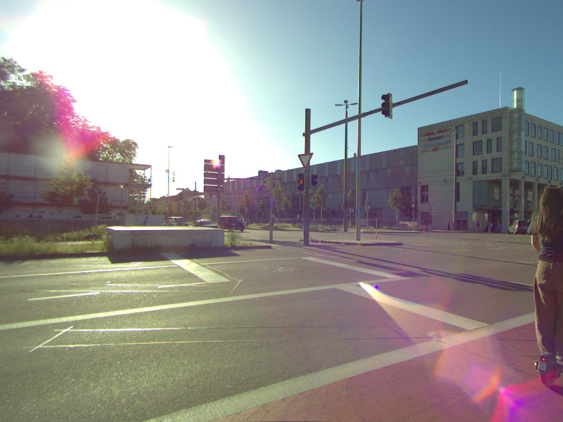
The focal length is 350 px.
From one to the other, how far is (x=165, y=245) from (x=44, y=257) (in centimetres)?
360

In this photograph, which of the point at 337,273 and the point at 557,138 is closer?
the point at 337,273

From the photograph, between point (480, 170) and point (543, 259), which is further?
point (480, 170)

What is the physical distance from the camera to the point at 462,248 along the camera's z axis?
1543cm

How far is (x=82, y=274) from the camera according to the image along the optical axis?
786 cm

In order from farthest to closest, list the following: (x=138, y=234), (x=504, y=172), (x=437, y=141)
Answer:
(x=437, y=141) > (x=504, y=172) > (x=138, y=234)

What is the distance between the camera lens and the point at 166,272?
811 cm

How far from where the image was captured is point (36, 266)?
28.5ft

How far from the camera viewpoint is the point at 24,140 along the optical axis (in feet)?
164

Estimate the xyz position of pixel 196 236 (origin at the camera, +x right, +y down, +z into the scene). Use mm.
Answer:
(-3226, 943, 13202)

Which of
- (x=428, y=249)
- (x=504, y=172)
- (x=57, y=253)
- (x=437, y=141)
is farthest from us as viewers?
(x=437, y=141)

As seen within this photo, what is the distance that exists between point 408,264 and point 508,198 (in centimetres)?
6955

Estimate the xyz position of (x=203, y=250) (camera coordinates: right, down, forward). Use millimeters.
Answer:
(-2681, 1330, 12047)

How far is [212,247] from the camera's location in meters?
13.2

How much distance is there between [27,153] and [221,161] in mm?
24934

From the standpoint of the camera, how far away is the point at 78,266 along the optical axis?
8.73 m

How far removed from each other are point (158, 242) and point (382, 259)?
776 centimetres

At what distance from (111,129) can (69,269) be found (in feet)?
218

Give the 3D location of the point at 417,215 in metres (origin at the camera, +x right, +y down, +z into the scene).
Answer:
(28.96, 0.81, 72.75)

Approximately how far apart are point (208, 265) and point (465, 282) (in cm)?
618

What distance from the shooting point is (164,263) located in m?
9.32

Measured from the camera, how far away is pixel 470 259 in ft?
37.8

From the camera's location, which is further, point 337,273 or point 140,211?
point 140,211
